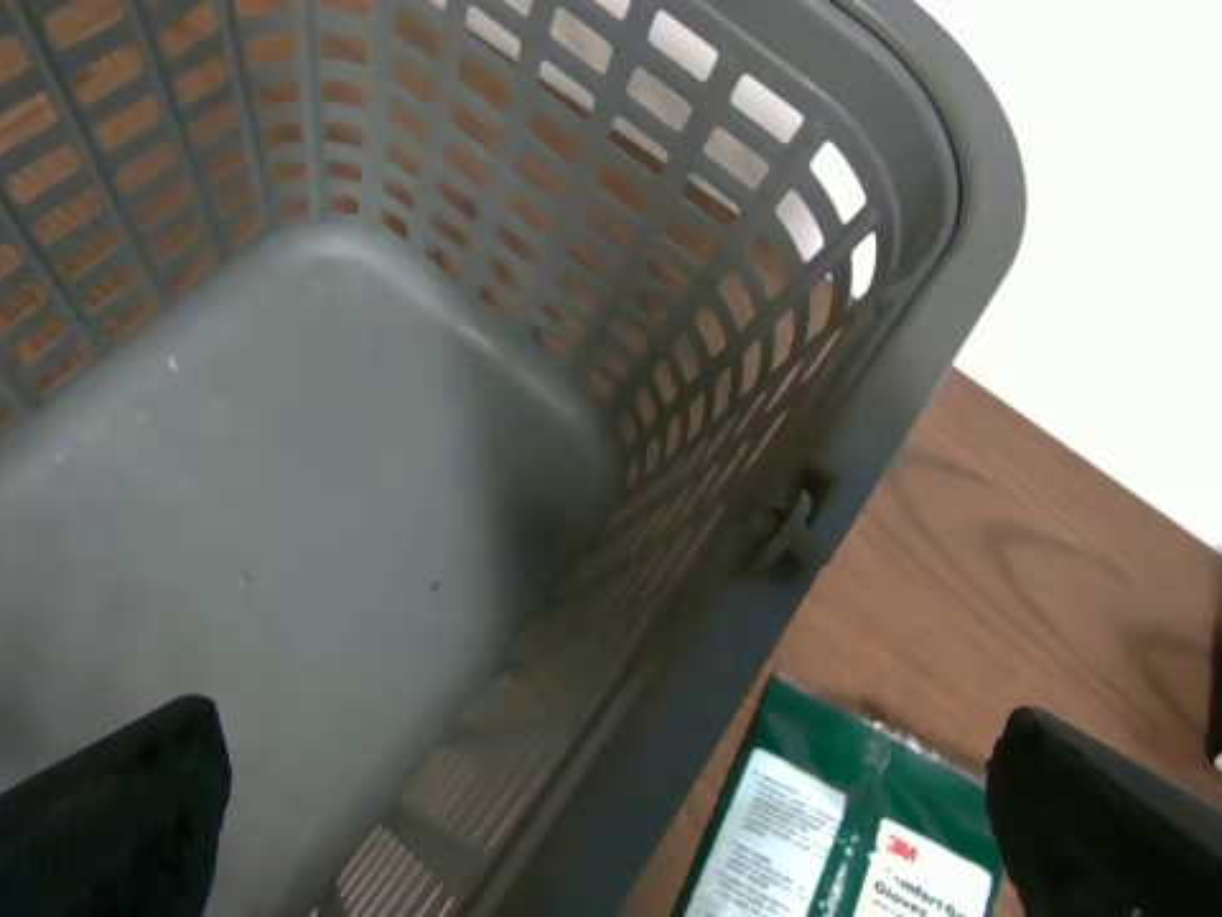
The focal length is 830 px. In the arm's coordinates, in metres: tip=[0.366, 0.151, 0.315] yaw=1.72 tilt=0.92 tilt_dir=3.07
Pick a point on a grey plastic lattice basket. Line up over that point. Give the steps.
Grey plastic lattice basket: at (912, 306)
Where the gripper would land: (413, 812)
Offset right in the picture ≈ 0.090 m
Offset up in the picture ≈ 0.111 m
Picture right, in the arm's axes = (cos(yaw), sin(yaw)) = (cos(1.72), sin(1.72)) = (-0.149, 0.989)
Picture up, in the arm's axes = (-sin(yaw), cos(yaw)) = (-0.989, -0.149)
Move = offset right × picture right + offset up × picture up = 0.090 × (-0.149, 0.989) + 0.111 × (-0.989, -0.149) = (-0.123, 0.072) m
New position = tip + move = (0.366, 0.151) + (-0.123, 0.072) = (0.243, 0.223) m
Length of the move = √((-0.123)² + 0.072²) = 0.143 m
Already lined up (within 0.02 m)? 0.143 ≥ 0.02, so no
